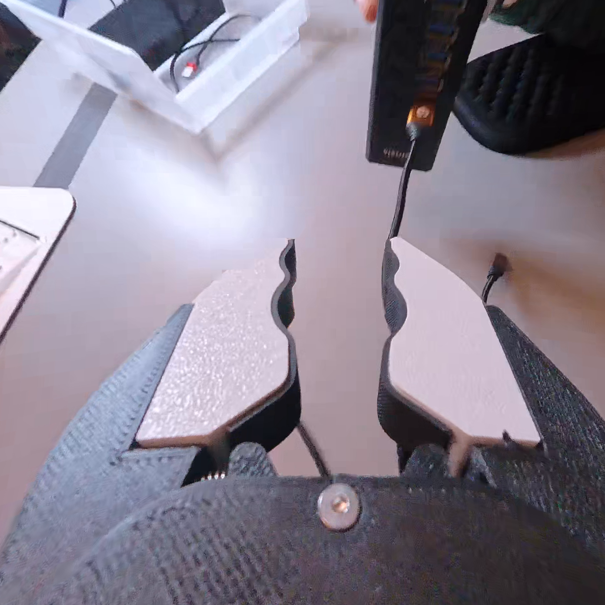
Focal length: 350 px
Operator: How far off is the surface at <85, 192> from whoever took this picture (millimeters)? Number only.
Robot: 394
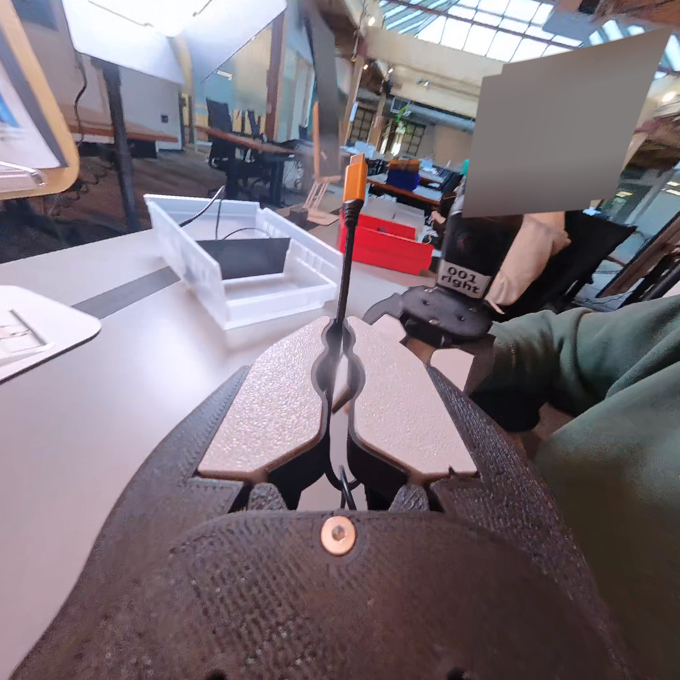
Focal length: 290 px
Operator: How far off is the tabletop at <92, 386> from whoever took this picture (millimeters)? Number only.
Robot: 285
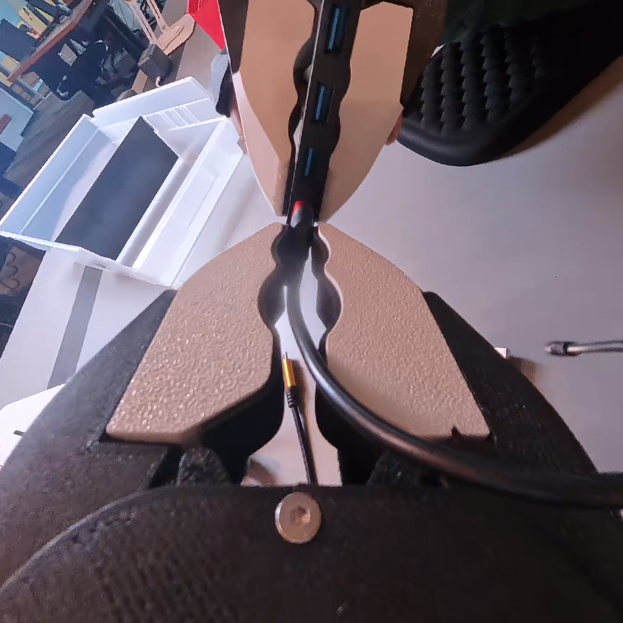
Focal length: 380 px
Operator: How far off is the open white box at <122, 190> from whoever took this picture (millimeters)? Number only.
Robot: 466
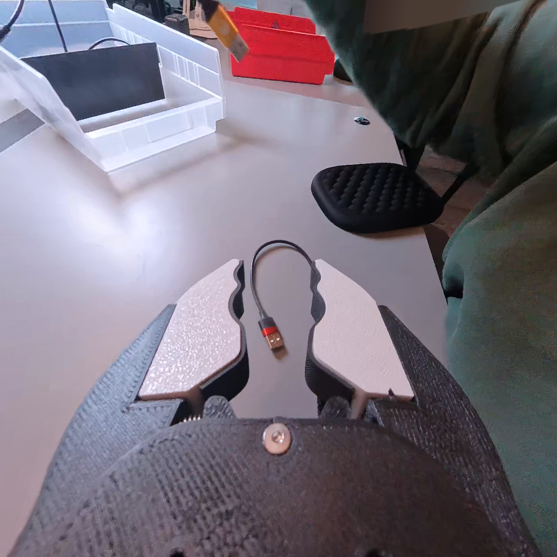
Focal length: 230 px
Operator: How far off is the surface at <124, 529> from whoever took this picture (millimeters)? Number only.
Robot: 38
